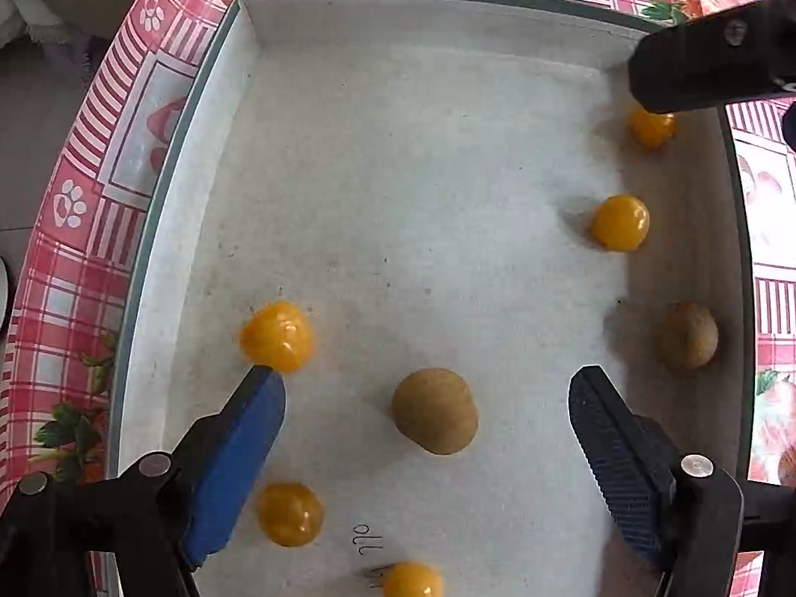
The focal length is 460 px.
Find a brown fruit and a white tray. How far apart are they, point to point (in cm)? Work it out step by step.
Brown fruit: pixel (436, 415), depth ≈ 12.6 cm
White tray: pixel (399, 161), depth ≈ 17.7 cm
Offset in the image plane ≈ 8.2 cm
Depth offset = 17.7 - 12.6 = 5.1 cm
Total distance = √(offset in the image plane² + depth offset²) = √(8.2² + 5.1²) = 9.7 cm
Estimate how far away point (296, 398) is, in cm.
15.1
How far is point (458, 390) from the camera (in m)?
0.131
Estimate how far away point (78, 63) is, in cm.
86.5
